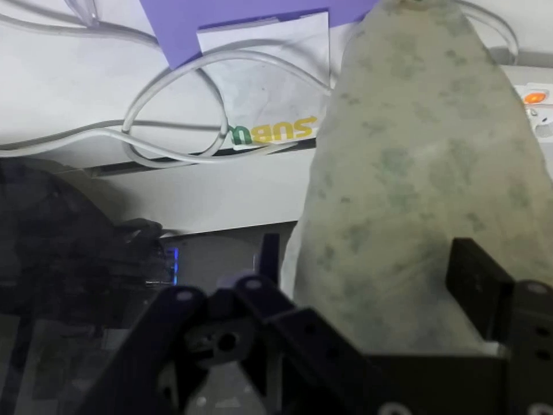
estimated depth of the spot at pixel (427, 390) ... 8.4 cm.
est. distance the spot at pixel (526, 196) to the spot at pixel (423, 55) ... 8.2 cm.
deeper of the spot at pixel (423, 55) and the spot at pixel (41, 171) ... The spot at pixel (41, 171).
